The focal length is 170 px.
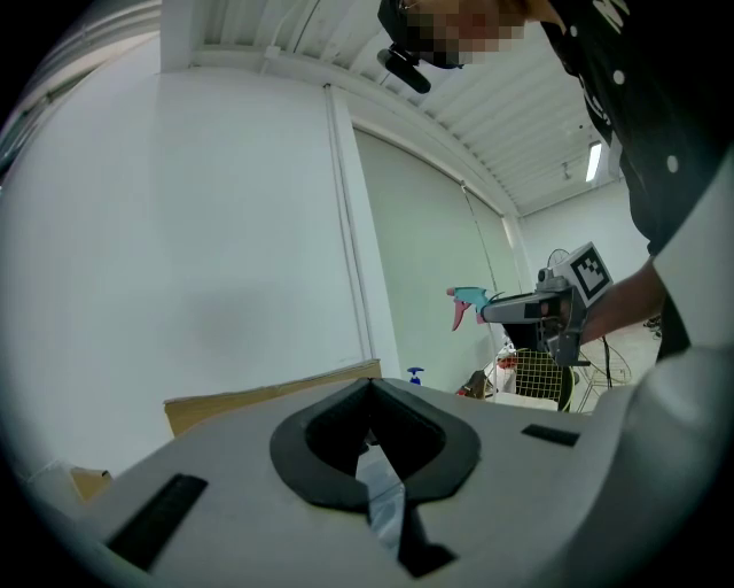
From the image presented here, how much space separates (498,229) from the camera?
2.461 m

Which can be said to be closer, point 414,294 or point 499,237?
point 414,294

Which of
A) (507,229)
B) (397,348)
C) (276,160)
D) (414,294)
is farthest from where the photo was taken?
(507,229)

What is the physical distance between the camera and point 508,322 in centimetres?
19.0

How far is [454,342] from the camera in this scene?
1.140 metres

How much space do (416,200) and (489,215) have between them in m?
1.992

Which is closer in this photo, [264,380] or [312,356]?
[264,380]

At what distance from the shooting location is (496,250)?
2.086 meters

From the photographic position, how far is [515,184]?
84.21 inches

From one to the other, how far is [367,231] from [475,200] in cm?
238.3

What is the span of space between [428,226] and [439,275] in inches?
14.94

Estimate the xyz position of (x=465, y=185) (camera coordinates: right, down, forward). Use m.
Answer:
(1.280, -1.406, 1.883)

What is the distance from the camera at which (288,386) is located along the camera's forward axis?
407 millimetres

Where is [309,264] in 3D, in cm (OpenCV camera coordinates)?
(-18.5, -8.8, 52.9)

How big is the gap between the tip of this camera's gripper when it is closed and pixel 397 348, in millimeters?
789

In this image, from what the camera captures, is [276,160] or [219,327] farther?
[276,160]

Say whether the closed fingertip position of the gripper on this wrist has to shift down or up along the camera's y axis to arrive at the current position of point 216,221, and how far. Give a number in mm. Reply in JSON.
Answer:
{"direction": "up", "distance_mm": 266}

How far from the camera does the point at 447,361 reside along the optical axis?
1062 mm

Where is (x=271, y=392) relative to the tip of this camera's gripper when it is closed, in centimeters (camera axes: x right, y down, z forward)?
(-26.0, 20.8, 27.3)

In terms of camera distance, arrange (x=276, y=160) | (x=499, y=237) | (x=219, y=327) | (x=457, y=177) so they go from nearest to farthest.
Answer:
1. (x=219, y=327)
2. (x=276, y=160)
3. (x=457, y=177)
4. (x=499, y=237)

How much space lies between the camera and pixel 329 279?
55.5 centimetres

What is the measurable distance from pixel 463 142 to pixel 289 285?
2540mm

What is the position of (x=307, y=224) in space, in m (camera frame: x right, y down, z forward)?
(-0.204, -0.233, 0.552)

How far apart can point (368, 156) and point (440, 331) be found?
4.294 ft

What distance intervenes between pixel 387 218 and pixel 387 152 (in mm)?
719

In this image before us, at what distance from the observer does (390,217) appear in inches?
39.89

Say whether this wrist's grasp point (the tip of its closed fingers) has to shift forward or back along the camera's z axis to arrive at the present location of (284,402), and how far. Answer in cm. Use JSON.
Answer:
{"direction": "back", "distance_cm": 3.8}
